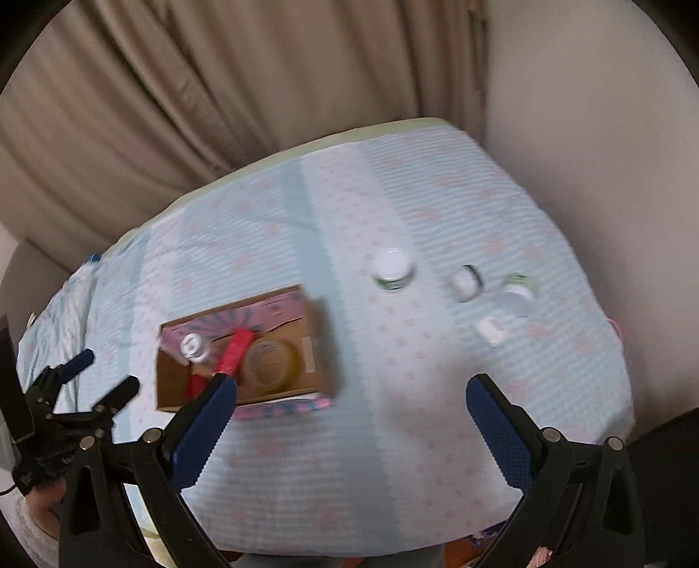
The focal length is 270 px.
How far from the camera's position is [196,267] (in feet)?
2.009

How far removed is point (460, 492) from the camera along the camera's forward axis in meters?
0.281

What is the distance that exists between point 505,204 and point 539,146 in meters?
0.316

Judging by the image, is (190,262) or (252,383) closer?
(252,383)

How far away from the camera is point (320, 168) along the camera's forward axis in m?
0.697

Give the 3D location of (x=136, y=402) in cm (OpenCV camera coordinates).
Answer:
(-51.6, 27.6, 44.8)

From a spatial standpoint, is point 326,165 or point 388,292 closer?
point 388,292

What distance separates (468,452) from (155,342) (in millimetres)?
695

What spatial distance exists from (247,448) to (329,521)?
18.8cm

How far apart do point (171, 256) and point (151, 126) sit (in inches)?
18.12

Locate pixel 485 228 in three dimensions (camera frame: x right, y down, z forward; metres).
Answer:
(0.282, -0.119, 0.505)

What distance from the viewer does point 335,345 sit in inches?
17.66

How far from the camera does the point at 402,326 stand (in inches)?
17.43

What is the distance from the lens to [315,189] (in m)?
0.657

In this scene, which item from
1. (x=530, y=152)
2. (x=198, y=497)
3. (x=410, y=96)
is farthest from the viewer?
(x=410, y=96)

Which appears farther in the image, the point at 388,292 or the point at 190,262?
the point at 190,262

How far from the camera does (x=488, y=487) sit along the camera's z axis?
27.3 cm

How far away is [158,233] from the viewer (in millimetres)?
742

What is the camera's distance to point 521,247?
46.8cm

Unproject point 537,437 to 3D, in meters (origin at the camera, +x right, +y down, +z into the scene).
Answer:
(0.058, 0.046, 0.058)

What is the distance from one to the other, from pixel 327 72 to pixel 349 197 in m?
0.480

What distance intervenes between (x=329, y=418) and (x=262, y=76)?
920 mm

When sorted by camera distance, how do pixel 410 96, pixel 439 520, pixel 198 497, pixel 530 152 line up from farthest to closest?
pixel 410 96, pixel 530 152, pixel 198 497, pixel 439 520
